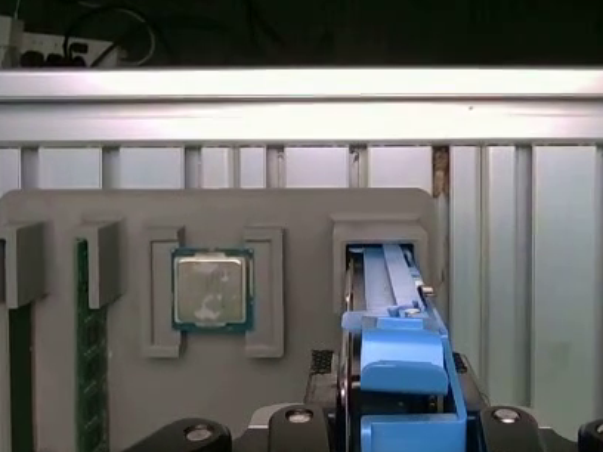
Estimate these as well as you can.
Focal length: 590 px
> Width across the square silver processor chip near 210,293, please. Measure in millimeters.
about 37 mm
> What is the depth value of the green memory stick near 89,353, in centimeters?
about 25.7 cm
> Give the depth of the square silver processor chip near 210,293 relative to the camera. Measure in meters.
about 0.262 m
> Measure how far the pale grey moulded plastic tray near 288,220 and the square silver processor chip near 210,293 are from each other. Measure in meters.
about 0.047 m
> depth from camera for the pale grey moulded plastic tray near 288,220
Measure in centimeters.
about 27.3 cm
